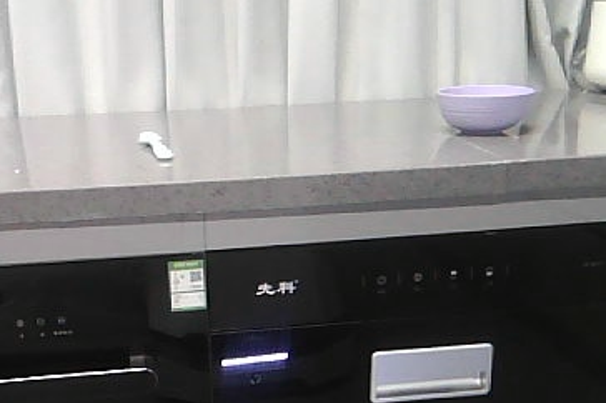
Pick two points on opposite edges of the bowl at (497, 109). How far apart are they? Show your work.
Physical size ≈ 11.7 cm
Edges: (442, 109), (530, 109)
Apparent size = 530 − 442 = 88 px
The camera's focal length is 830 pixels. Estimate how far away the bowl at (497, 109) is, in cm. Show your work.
Distance from the camera = focal length × physical size ÷ apparent size = 830 × 11.7 ÷ 88 = 110.4 cm
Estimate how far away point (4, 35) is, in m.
1.495
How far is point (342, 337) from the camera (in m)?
1.070
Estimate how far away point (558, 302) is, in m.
1.088
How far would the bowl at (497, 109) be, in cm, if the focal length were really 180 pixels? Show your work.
Distance from the camera = focal length × physical size ÷ apparent size = 180 × 11.7 ÷ 88 = 23.9 cm
